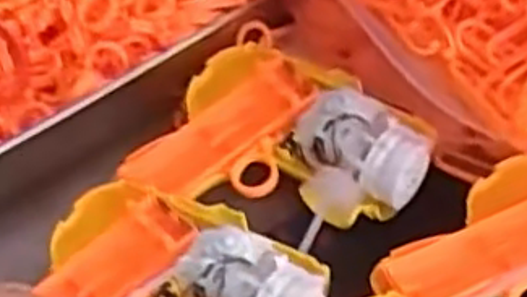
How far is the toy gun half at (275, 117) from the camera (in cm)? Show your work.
Edge pixels: (195, 77), (408, 204)
Physical size ≈ 13.0 cm
Size in pixels = √((408 - 195)² + (204 - 77)²) = 248 px
Focal length ≈ 930 px
Distance = focal length · physical size / size in pixels = 930 · 13.0 / 248 = 48.8 cm
